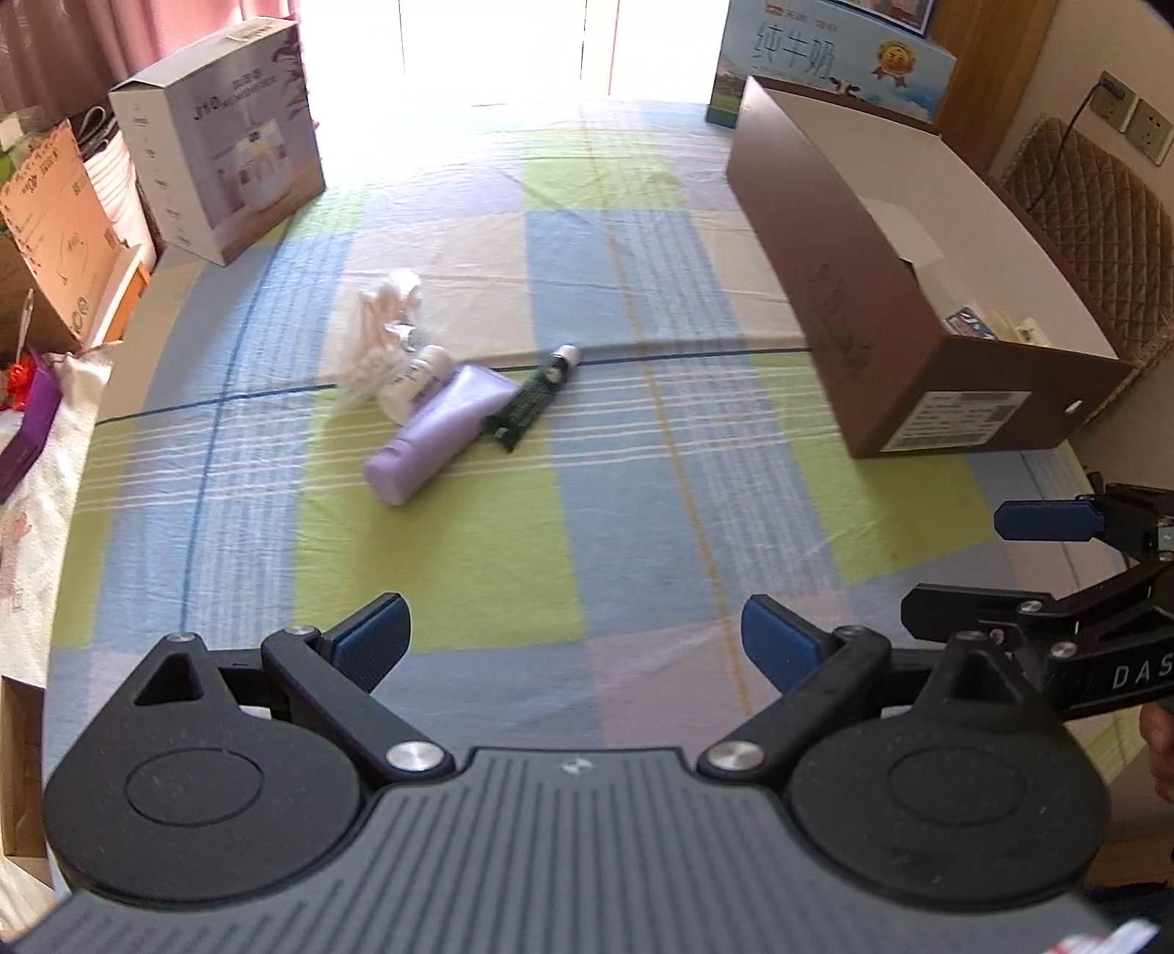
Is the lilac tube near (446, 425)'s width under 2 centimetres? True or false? false
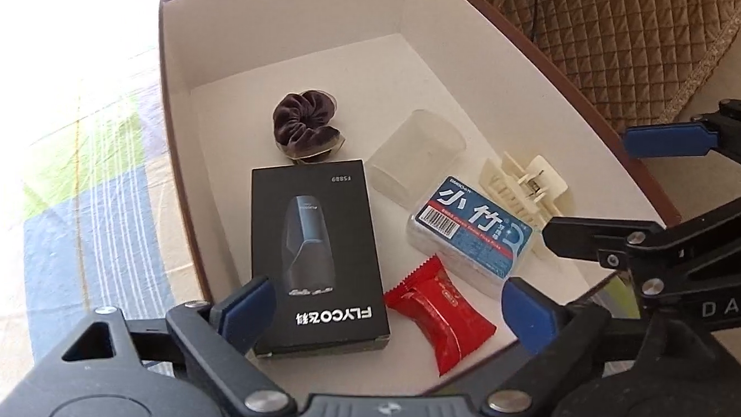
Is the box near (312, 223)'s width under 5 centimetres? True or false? false
